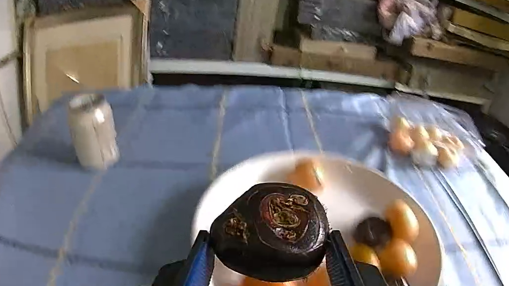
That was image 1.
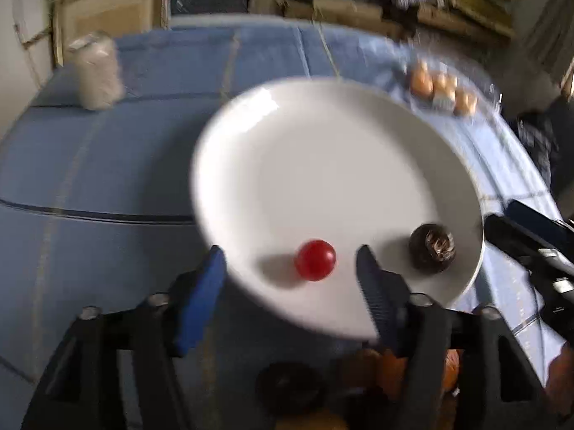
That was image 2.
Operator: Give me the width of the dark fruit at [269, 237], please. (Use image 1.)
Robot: 44 mm
